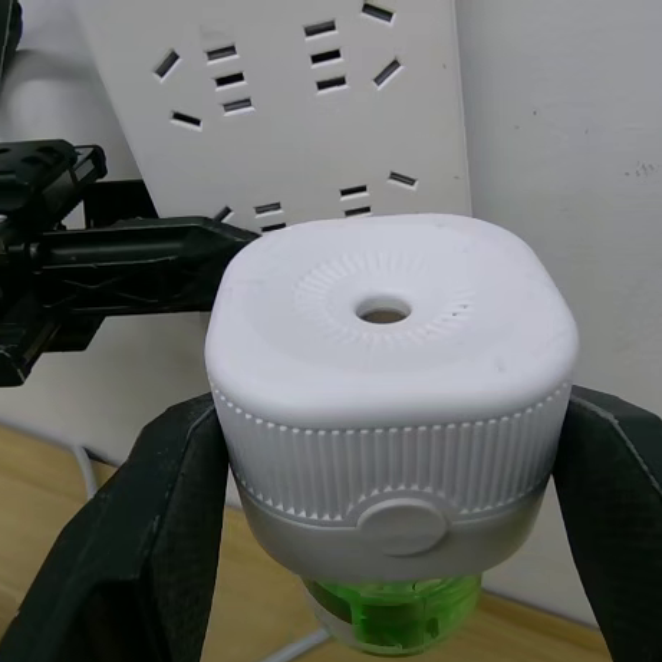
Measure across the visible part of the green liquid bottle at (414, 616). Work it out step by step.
Actual size ≈ 3.1 cm
Edge pixels: (319, 619), (468, 615)
Size in the image = √((468 - 319)² + (619 - 615)²) = 149 px
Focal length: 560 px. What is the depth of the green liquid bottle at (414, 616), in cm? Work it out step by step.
Distance from the camera = focal length × actual size / size in the image = 560 × 3.1 / 149 = 11.7 cm
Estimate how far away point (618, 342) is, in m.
0.190
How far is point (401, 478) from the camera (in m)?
0.077
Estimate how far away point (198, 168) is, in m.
0.152
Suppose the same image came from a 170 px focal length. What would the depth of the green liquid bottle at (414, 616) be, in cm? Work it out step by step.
Distance from the camera = focal length × actual size / size in the image = 170 × 3.1 / 149 = 3.5 cm
